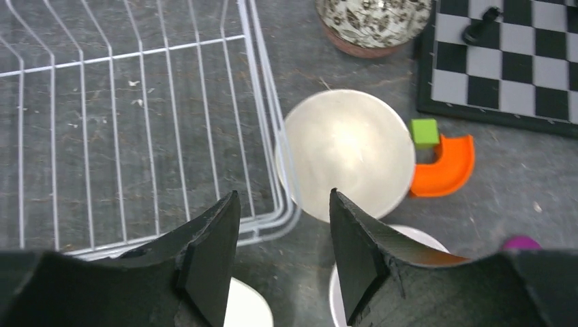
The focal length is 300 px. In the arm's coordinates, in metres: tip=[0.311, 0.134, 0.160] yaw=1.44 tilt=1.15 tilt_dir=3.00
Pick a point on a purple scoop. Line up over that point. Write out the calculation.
Purple scoop: pixel (521, 242)
Spot straight below the gripper: (283, 220)
Gap right in the image ≈ 0.233 m
Gap up in the image ≈ -0.023 m
Image right, in the arm's axes = (cos(yaw), sin(yaw)) = (cos(1.44), sin(1.44)) = (0.130, 0.991)
Image up, in the arm's axes = (-sin(yaw), cos(yaw)) = (-0.991, 0.130)
Move = gap right × image right + gap up × image up = 0.233 × (0.130, 0.991) + (-0.023) × (-0.991, 0.130) = (0.053, 0.228) m
Target = tip + move = (0.311, 0.134) + (0.053, 0.228) = (0.364, 0.362) m
Length of the move = √(0.053² + 0.228²) = 0.234 m
Lined up before moving (within 0.02 m)? 0.234 ≥ 0.02, so no
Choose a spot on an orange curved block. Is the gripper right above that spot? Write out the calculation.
Orange curved block: pixel (440, 177)
Spot straight below the gripper: (283, 220)
Gap right in the image ≈ 0.156 m
Gap up in the image ≈ 0.040 m
Image right, in the arm's axes = (cos(yaw), sin(yaw)) = (cos(1.44), sin(1.44)) = (0.130, 0.991)
Image up, in the arm's axes = (-sin(yaw), cos(yaw)) = (-0.991, 0.130)
Move = gap right × image right + gap up × image up = 0.156 × (0.130, 0.991) + 0.040 × (-0.991, 0.130) = (-0.019, 0.160) m
Target = tip + move = (0.311, 0.134) + (-0.019, 0.160) = (0.292, 0.294) m
Length of the move = √((-0.019)² + 0.160²) = 0.161 m
Lined up (within 0.02 m)? 0.161 ≥ 0.02, so no
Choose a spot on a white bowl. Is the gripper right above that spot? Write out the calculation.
White bowl: pixel (347, 133)
Spot straight below the gripper: (283, 220)
Gap right in the image ≈ 0.064 m
Gap up in the image ≈ 0.083 m
Image right, in the arm's axes = (cos(yaw), sin(yaw)) = (cos(1.44), sin(1.44)) = (0.130, 0.991)
Image up, in the arm's axes = (-sin(yaw), cos(yaw)) = (-0.991, 0.130)
Move = gap right × image right + gap up × image up = 0.064 × (0.130, 0.991) + 0.083 × (-0.991, 0.130) = (-0.074, 0.074) m
Target = tip + move = (0.311, 0.134) + (-0.074, 0.074) = (0.237, 0.208) m
Length of the move = √((-0.074)² + 0.074²) = 0.105 m
Lined up (within 0.02 m)? 0.105 ≥ 0.02, so no
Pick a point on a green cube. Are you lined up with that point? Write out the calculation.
Green cube: pixel (424, 126)
Spot straight below the gripper: (283, 220)
Gap right in the image ≈ 0.141 m
Gap up in the image ≈ 0.089 m
Image right, in the arm's axes = (cos(yaw), sin(yaw)) = (cos(1.44), sin(1.44)) = (0.130, 0.991)
Image up, in the arm's axes = (-sin(yaw), cos(yaw)) = (-0.991, 0.130)
Move = gap right × image right + gap up × image up = 0.141 × (0.130, 0.991) + 0.089 × (-0.991, 0.130) = (-0.070, 0.151) m
Target = tip + move = (0.311, 0.134) + (-0.070, 0.151) = (0.241, 0.285) m
Length of the move = √((-0.070)² + 0.151²) = 0.166 m
Lined up (within 0.02 m)? 0.166 ≥ 0.02, so no
